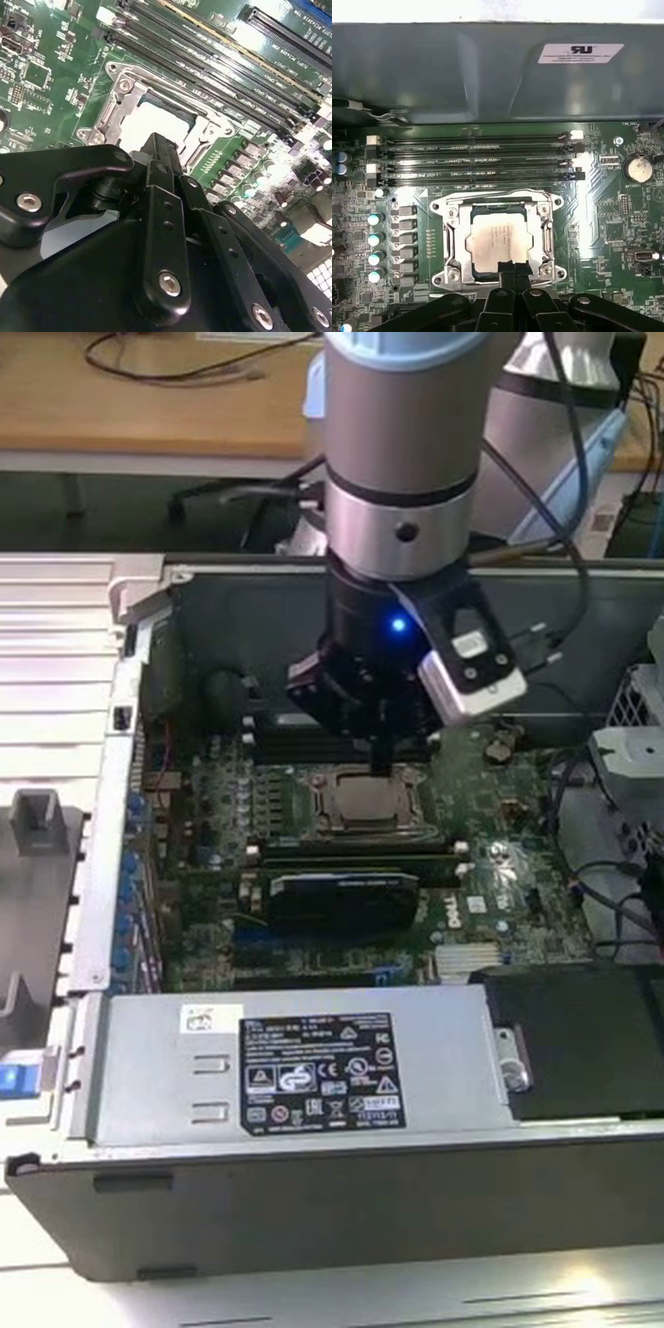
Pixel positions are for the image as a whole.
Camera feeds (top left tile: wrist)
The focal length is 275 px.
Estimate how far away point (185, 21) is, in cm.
16.7
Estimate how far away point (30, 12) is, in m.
0.172
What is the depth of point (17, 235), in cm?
6.7
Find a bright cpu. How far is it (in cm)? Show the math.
Pixel: (155, 120)
Endpoints: (121, 128), (184, 121)
Size in the image = √((184 − 121)² + (128 − 121)²) = 63 px
Physical size ≈ 4.6 cm
Distance from the camera = focal length × physical size ÷ size in the image = 275 × 4.6 ÷ 63 = 20.1 cm
